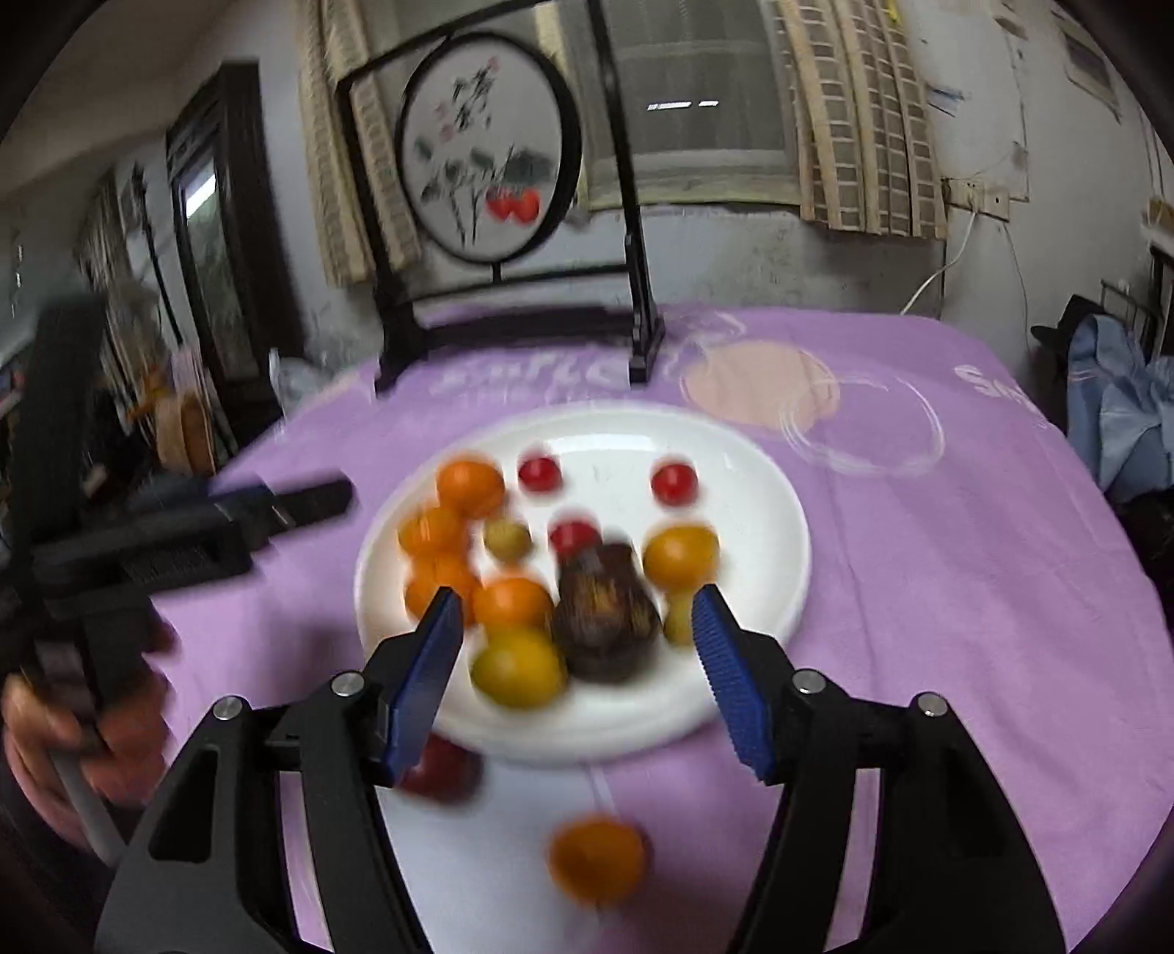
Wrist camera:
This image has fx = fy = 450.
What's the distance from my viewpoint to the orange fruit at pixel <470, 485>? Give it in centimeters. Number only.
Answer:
28.1
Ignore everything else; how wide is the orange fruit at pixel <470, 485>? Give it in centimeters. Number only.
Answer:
4.4
